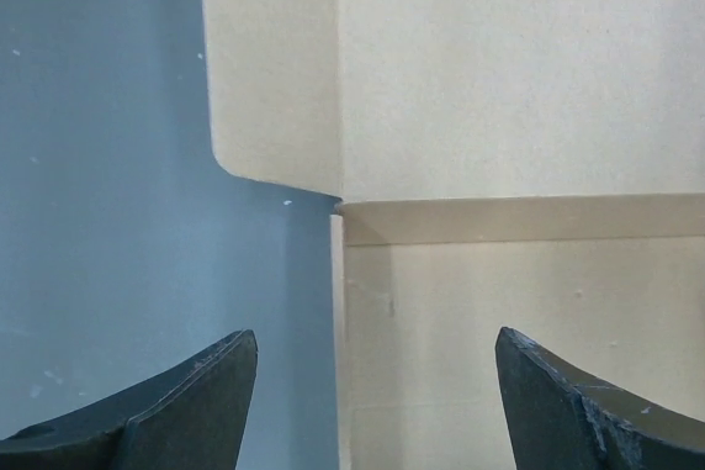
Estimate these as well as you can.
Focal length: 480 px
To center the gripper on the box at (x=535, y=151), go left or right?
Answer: Hmm, right.
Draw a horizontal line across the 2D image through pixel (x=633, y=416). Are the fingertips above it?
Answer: Yes.
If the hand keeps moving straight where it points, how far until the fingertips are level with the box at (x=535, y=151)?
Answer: 11.2 cm or so.
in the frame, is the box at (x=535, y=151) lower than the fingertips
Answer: No.
